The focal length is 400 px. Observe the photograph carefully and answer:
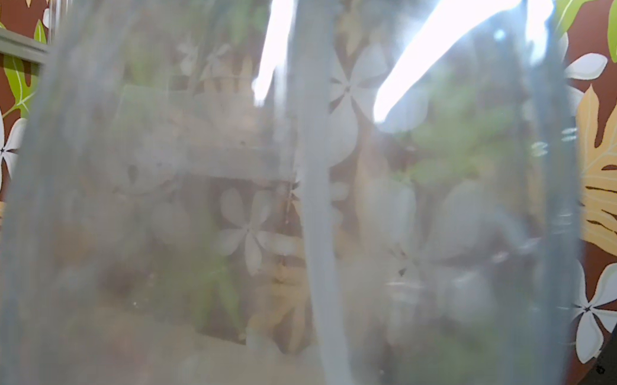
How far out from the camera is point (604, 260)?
2.020 feet

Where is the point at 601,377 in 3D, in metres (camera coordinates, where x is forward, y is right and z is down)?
(0.345, 0.231, 0.141)

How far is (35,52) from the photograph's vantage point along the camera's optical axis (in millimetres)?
601

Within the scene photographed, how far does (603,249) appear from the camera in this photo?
0.61 meters

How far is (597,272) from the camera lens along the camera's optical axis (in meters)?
0.62

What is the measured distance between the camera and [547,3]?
589 mm

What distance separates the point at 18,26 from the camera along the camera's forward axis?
0.59 m

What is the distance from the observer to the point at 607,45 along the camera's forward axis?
1.950 ft

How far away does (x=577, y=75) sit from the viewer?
0.60m

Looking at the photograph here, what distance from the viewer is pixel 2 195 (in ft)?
1.95

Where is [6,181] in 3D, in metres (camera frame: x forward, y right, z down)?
(0.602, -0.504, -0.019)

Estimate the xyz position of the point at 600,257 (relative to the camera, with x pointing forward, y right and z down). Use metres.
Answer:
(0.616, 0.397, 0.090)
